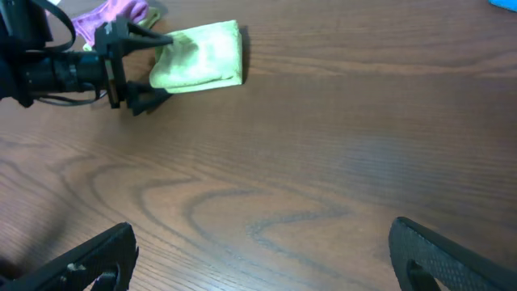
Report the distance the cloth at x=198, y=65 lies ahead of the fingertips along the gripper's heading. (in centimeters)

34.6 centimeters

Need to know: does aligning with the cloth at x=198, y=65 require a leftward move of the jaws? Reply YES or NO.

YES

